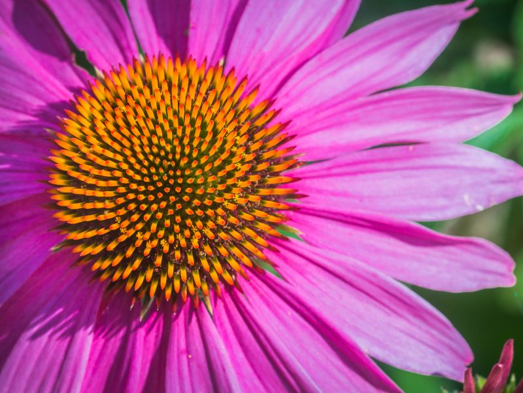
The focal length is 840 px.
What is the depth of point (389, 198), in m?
0.118
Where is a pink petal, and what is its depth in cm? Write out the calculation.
Location: (408, 249)
Opposite edges: (286, 214), (514, 277)
Span in pixels = √((514 − 286)² + (277 − 214)²) = 237 px
Actual span ≈ 3.3 cm
Depth = focal length × actual span ÷ span in pixels = 840 × 3.3 ÷ 237 = 11.7 cm
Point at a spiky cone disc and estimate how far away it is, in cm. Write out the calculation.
Location: (169, 177)
Opposite edges: (73, 250), (269, 105)
Span in pixels = √((269 − 73)² + (250 − 105)²) = 244 px
Actual span ≈ 3.4 cm
Depth = focal length × actual span ÷ span in pixels = 840 × 3.4 ÷ 244 = 11.7 cm
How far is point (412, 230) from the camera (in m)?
0.115
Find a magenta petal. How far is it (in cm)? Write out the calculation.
Location: (398, 120)
Opposite edges: (290, 132), (518, 99)
Span in pixels = √((518 − 290)² + (132 − 99)²) = 230 px
Actual span ≈ 3.2 cm
Depth = focal length × actual span ÷ span in pixels = 840 × 3.2 ÷ 230 = 11.7 cm
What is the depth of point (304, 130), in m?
0.124
